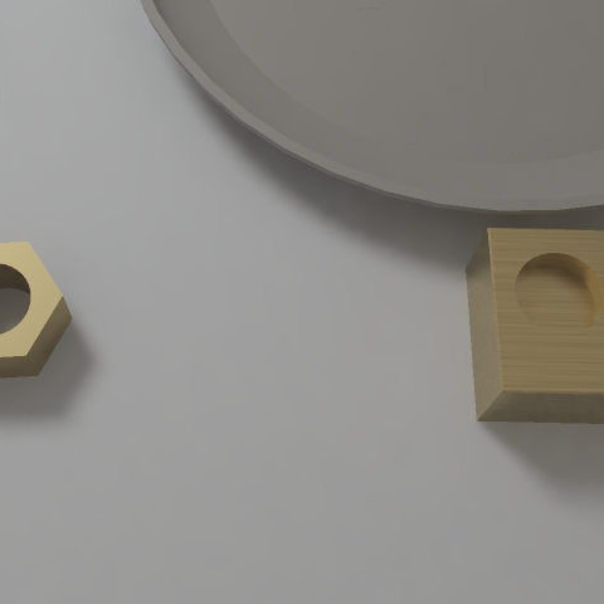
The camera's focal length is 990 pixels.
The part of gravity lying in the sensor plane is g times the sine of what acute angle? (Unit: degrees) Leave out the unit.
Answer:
22
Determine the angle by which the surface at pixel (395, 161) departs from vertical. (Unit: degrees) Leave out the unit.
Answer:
68
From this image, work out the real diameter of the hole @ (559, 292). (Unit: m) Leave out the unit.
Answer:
0.022
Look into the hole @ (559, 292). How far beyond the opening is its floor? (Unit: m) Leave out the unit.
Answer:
0.007
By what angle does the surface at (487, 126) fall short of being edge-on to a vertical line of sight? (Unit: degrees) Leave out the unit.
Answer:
90
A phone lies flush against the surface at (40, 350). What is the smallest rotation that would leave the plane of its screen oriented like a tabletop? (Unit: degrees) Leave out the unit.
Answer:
90
